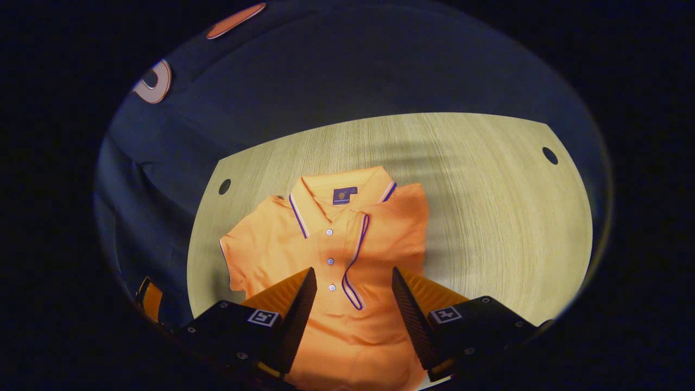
The point at (268, 312) appears at a camera distance of 6.6 cm.
The point at (304, 100) appears at a camera distance of 29.6 cm.
The point at (465, 233) appears at a camera distance of 19.3 cm.
The point at (285, 95) appears at a camera distance of 27.4 cm.
The point at (405, 287) appears at a camera distance of 10.6 cm.
The point at (324, 277) appears at a camera distance of 22.3 cm.
